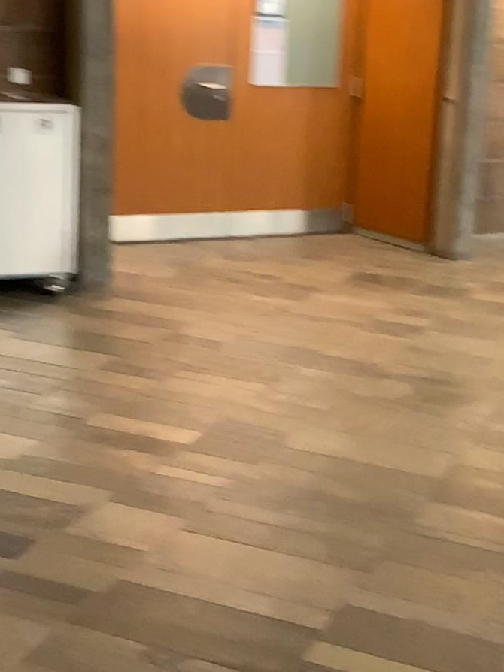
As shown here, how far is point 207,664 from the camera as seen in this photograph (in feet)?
9.52

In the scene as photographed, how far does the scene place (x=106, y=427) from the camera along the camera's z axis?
4.45 meters

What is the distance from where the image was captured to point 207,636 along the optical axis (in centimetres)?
303

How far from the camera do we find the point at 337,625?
3.11m

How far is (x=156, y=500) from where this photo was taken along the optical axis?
3.83m

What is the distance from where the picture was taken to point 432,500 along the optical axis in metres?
3.89

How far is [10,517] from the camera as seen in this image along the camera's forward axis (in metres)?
3.66

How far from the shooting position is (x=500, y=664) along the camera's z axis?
9.68 ft
